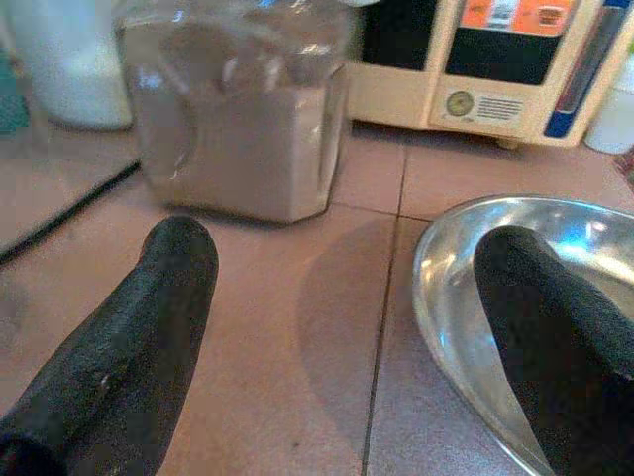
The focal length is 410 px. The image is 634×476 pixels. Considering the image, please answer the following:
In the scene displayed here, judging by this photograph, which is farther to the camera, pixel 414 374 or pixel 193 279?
pixel 414 374

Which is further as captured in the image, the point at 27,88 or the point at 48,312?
the point at 27,88

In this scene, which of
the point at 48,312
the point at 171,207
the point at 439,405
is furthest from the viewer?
the point at 171,207

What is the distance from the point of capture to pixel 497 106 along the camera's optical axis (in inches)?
11.84

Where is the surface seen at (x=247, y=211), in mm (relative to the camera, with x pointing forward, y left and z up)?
(229, 41, 16)

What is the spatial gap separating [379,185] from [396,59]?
9.7cm

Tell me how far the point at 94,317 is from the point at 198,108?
15.3 cm

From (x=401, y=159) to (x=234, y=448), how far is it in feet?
0.794

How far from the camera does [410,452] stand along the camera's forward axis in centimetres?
14.7

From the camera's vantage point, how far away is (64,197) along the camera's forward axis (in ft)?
0.830

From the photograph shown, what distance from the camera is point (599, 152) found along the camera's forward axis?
0.364 metres

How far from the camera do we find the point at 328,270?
0.219m

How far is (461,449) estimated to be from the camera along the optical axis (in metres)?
0.148

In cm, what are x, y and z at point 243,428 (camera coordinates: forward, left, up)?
(15.0, 2.8, -7.1)

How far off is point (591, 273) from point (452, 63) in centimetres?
17.3

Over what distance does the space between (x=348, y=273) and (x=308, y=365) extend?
0.061 m

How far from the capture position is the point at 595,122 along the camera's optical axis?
365 mm

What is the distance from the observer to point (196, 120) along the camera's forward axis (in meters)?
0.201

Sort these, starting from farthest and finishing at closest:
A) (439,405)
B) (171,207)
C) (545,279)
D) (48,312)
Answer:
(171,207) → (48,312) → (439,405) → (545,279)

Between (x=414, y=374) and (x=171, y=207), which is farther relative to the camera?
(x=171, y=207)

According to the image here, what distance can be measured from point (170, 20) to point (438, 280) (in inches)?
6.69

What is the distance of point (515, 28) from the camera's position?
0.268 m

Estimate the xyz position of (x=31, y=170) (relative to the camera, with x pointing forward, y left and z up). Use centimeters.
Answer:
(27.6, 19.9, 4.8)
